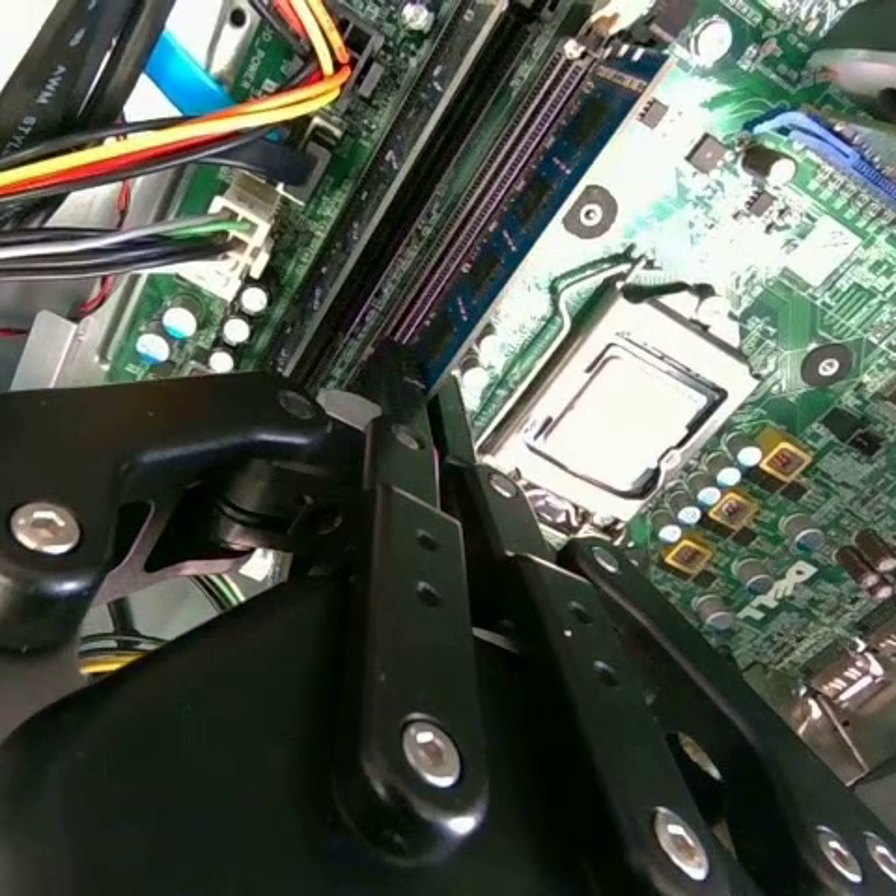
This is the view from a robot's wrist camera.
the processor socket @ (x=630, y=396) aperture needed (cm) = 5
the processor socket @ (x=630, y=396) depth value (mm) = 181
